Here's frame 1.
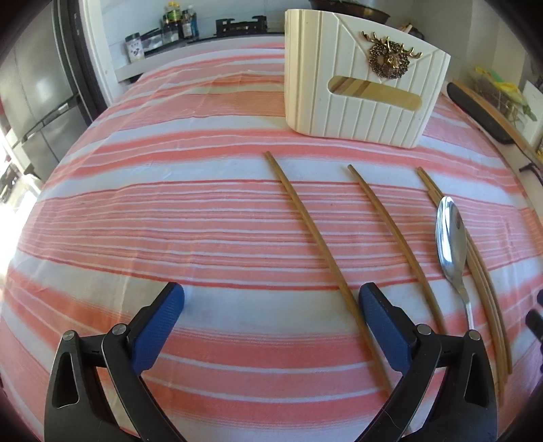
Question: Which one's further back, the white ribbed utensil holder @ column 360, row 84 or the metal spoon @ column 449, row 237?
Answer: The white ribbed utensil holder

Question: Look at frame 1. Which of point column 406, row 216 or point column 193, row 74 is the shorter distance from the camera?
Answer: Point column 406, row 216

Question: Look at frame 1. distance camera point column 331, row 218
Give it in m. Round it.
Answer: 0.14 metres

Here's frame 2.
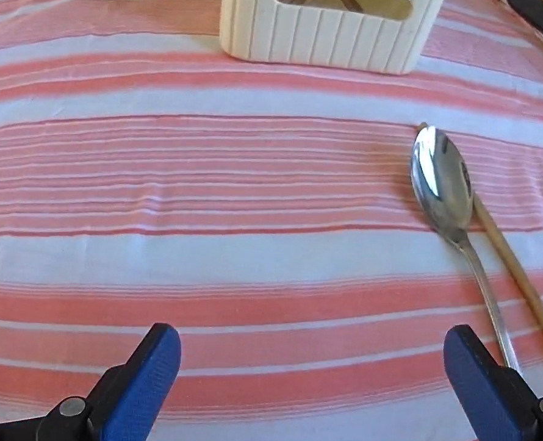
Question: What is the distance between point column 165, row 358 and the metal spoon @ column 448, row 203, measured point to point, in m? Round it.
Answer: 0.16 metres

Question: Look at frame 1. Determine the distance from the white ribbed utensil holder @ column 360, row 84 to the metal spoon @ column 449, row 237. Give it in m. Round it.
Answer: 0.14 metres

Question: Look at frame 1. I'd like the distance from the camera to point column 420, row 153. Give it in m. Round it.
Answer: 0.18 metres

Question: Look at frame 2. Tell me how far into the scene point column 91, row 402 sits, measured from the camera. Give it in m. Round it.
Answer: 0.07 metres

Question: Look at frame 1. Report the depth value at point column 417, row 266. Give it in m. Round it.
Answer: 0.11 metres

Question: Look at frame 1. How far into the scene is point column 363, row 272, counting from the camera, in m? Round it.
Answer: 0.11 metres

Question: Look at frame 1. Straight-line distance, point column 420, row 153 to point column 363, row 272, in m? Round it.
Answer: 0.17 metres

